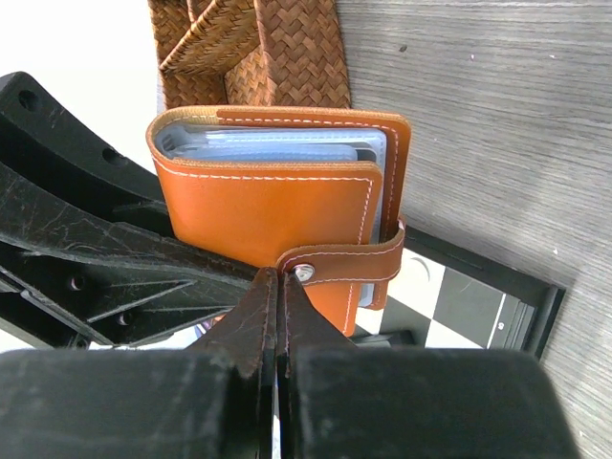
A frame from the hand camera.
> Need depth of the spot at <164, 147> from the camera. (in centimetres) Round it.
12 cm
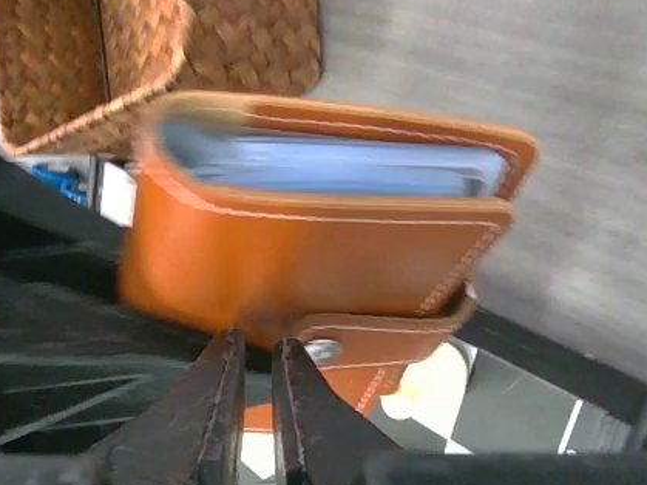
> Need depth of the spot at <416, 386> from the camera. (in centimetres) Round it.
24 cm
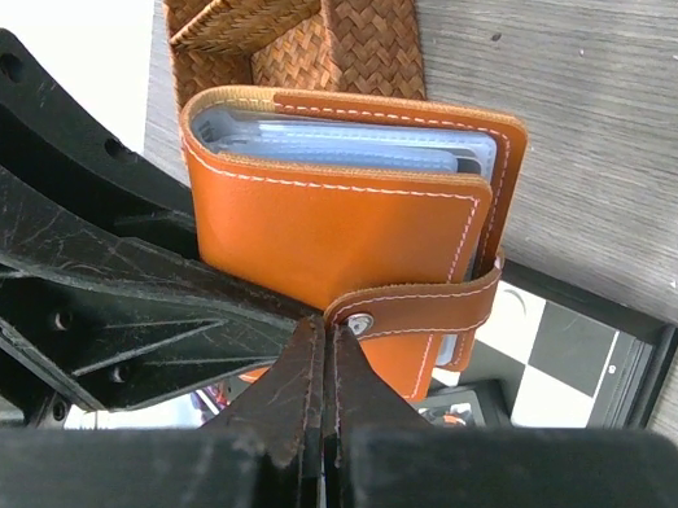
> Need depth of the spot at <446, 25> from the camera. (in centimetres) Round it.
34 cm
